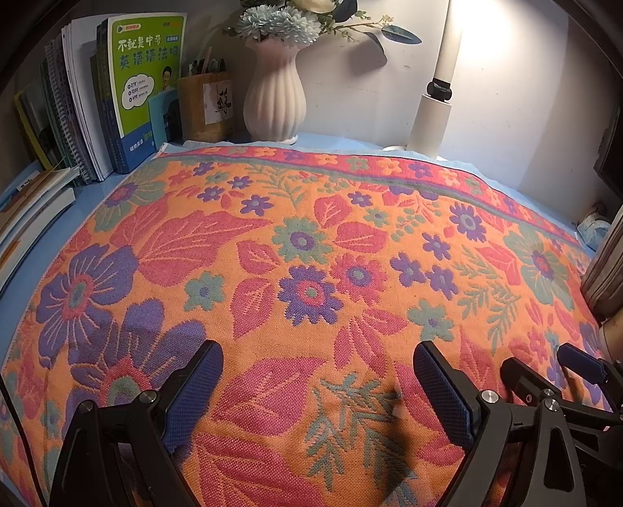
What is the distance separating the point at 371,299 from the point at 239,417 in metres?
0.106

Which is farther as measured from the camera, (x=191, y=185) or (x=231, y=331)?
(x=191, y=185)

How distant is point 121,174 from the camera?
0.989 ft

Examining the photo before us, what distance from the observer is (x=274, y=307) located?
0.477 ft

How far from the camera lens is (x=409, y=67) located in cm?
30.1

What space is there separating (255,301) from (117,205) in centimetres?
20.5

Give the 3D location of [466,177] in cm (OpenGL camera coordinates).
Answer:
(19.5, 10.0, -26.5)

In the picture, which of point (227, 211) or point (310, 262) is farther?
point (227, 211)

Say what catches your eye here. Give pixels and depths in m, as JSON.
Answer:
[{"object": "wooden pen holder", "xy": [205, 104], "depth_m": 0.318}, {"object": "white lamp post", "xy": [435, 108], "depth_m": 0.275}, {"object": "floral cloth", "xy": [313, 238], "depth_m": 0.192}, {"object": "white ribbed vase", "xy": [274, 96], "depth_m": 0.292}]

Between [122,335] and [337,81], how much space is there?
0.436 meters

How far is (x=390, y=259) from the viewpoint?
0.601 feet

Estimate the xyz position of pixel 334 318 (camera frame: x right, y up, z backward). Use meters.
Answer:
(0.013, -0.038, -0.143)

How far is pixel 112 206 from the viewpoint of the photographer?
0.679 ft

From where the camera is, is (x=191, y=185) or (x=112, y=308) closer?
(x=112, y=308)

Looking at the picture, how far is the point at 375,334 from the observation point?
137 millimetres

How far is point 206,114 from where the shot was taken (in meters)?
0.331

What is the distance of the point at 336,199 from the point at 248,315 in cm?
14.5

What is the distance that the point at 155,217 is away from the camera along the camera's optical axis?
19.6cm
